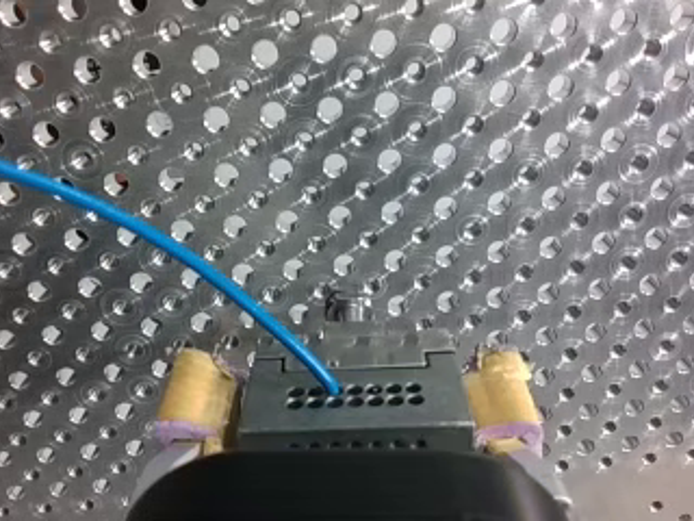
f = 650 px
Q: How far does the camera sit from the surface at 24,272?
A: ~25.1 cm.
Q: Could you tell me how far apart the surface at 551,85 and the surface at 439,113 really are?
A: ~3.9 cm.
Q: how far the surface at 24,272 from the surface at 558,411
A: ~22.6 cm.
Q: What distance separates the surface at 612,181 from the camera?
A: ~24.2 cm.
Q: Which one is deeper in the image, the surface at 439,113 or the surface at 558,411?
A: The surface at 558,411.
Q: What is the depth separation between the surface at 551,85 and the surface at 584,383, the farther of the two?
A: ~5.0 cm.
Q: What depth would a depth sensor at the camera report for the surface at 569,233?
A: ~25.0 cm.
